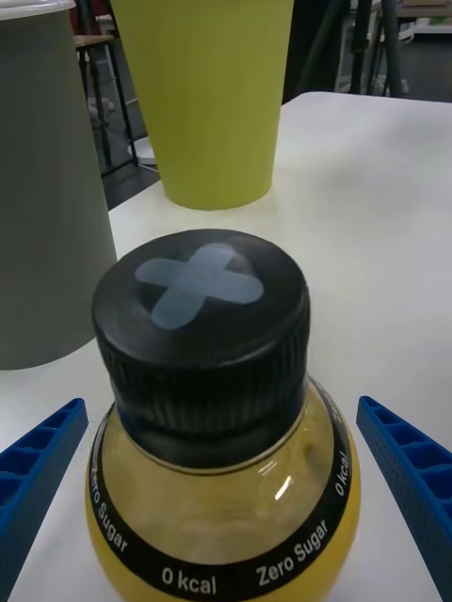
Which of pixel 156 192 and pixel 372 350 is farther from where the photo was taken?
pixel 156 192

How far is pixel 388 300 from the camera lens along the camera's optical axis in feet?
1.123

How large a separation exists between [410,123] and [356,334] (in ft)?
1.882

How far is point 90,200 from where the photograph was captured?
27.8 centimetres

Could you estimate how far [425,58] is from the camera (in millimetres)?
3649

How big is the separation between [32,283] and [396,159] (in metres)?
0.553

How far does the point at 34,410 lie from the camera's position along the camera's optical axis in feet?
0.913

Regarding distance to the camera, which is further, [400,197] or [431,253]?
[400,197]

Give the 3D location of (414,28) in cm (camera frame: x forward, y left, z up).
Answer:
(374.5, -194.3, 280.6)

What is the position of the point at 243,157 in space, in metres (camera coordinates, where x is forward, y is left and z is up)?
(0.448, -0.023, 0.177)

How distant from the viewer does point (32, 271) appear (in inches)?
10.19

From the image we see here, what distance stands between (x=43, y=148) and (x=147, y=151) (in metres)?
2.618

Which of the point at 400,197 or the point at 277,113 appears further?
the point at 400,197

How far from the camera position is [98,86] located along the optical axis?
2.518 m

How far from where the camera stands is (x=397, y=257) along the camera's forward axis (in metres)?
0.390

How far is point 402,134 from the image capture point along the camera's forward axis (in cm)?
65.4

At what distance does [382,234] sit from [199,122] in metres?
0.243
